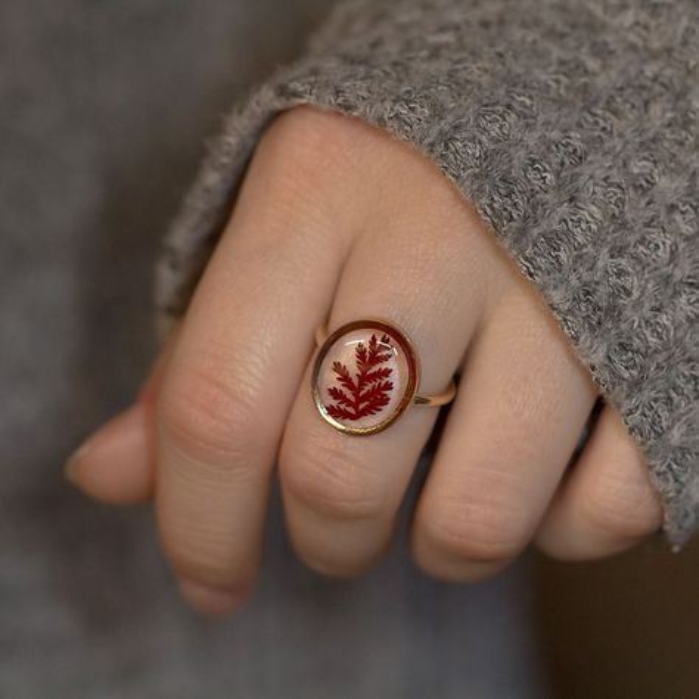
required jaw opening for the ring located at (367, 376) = 0.019 meters
